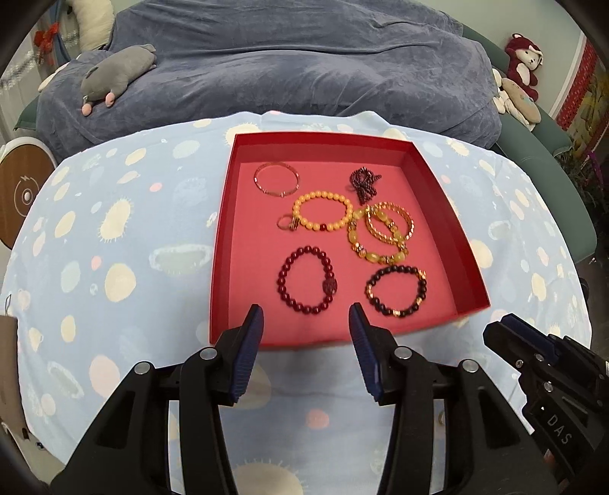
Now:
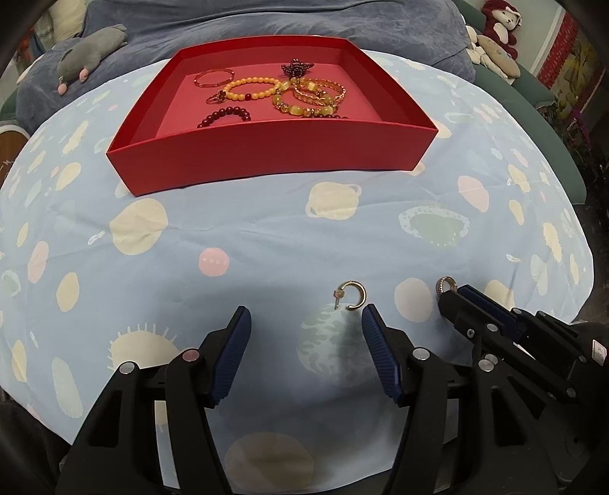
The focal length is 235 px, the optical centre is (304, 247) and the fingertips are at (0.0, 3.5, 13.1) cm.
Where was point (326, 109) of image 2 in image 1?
[399, 257]
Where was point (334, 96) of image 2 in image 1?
[405, 235]
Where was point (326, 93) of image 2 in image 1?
[396, 226]
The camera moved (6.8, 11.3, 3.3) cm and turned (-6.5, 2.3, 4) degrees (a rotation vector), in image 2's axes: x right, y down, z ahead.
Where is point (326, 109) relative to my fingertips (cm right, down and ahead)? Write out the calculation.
In image 1: (399, 257)
Lens distortion: too large to triangulate
Depth ≈ 20.2 cm
Right of the camera ≈ 2.2 cm
Down from the camera ≈ -13.5 cm
From the fingertips = (right, down, depth) - fingertips = (2.2, -13.5, 20.2) - (0.0, 3.5, 13.1) = (2.2, -17.0, 7.1) cm
Is that point where the fingertips would close? no
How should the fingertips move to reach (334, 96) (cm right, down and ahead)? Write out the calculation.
In image 1: (405, 235)
Lens distortion: too large to triangulate
Depth ≈ 21.5 cm
Right of the camera ≈ 3.2 cm
Down from the camera ≈ -16.3 cm
From the fingertips = (right, down, depth) - fingertips = (3.2, -16.3, 21.5) - (0.0, 3.5, 13.1) = (3.2, -19.8, 8.4) cm
Is that point where the fingertips would close? no
